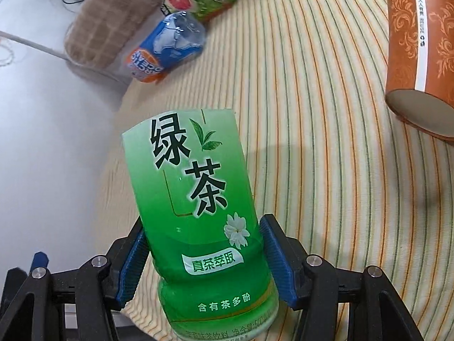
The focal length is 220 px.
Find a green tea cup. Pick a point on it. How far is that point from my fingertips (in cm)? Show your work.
Where the fingertips would meet: at (208, 221), depth ≈ 12.9 cm
Green tea cup: at (196, 205), depth ≈ 9.7 cm
Forward = object depth − fingertip depth = 9.7 − 12.9 = -3.2 cm
Right of the fingertips ≈ -0.6 cm
Down from the fingertips ≈ -1.7 cm
Straight-line distance = √(forward² + right² + down²) = √((-3.2)² + (-0.6)² + (-1.7)²) = 3.7 cm
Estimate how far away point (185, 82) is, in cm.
27.4
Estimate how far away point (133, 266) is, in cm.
8.6
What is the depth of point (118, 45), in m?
0.402
